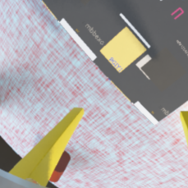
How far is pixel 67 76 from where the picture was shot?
0.591ft

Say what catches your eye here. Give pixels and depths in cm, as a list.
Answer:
- plug (60, 167): 20.5 cm

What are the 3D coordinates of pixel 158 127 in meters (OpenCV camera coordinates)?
(0.068, 0.038, 0.173)

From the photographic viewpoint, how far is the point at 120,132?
18.9cm

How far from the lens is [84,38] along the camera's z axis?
13.1cm

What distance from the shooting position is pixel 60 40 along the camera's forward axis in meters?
0.167

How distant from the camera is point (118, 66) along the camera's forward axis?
13.1 centimetres

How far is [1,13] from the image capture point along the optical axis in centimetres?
17.9

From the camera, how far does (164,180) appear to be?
0.678 feet

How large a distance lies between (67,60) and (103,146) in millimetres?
111

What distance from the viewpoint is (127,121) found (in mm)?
181

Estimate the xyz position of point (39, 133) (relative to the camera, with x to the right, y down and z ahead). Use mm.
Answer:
(-81, 56, 232)
